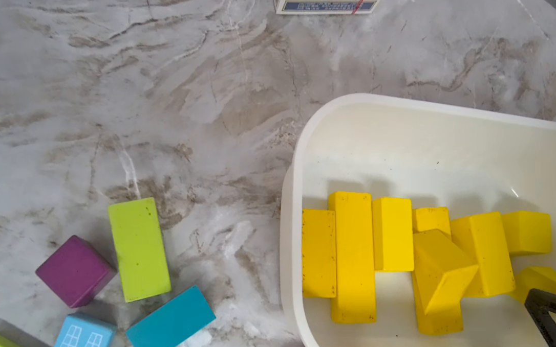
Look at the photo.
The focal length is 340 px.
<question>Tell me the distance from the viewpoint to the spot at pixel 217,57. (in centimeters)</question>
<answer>27.3</answer>
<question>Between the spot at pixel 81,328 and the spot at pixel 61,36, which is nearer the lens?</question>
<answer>spot at pixel 81,328</answer>
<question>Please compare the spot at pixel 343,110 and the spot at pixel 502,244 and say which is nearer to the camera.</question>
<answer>spot at pixel 343,110</answer>
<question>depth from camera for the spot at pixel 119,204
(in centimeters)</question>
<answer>21.1</answer>
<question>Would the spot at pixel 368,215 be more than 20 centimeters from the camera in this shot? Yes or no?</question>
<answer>yes</answer>
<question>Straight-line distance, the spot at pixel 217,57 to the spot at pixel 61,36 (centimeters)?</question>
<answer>10.7</answer>
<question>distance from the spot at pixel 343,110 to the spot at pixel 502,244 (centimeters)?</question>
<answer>15.7</answer>
